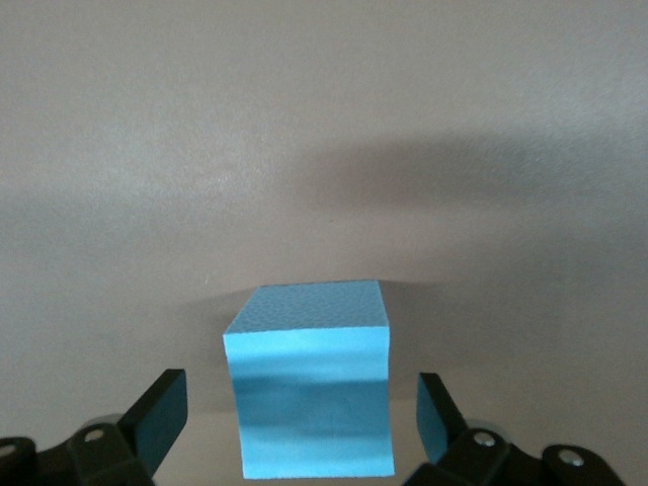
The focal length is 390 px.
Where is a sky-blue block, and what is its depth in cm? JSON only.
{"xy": [307, 344], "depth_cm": 13.1}
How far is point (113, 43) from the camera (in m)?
0.17
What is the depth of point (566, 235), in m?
0.18
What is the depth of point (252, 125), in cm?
17.9
